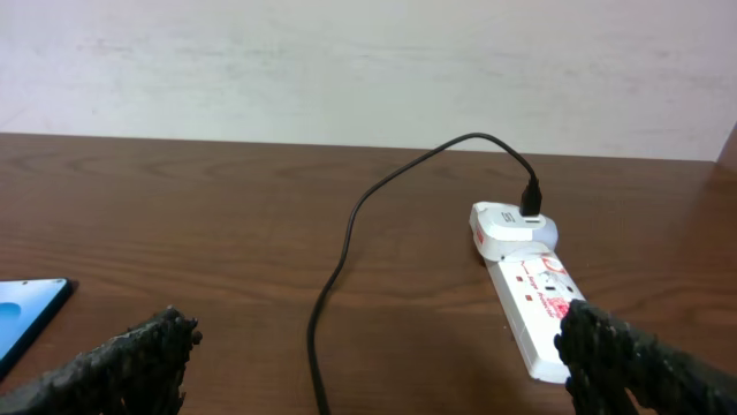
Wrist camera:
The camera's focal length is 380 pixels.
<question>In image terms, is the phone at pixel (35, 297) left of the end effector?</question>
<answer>Yes</answer>
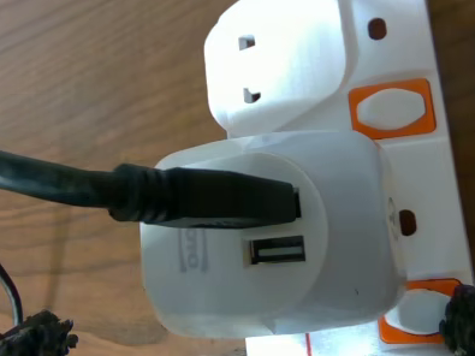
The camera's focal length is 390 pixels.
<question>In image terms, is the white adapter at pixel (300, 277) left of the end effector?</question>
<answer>No</answer>
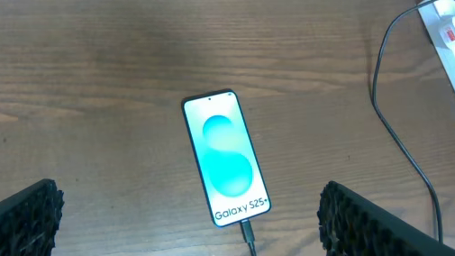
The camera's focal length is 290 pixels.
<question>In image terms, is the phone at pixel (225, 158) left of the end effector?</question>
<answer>No</answer>
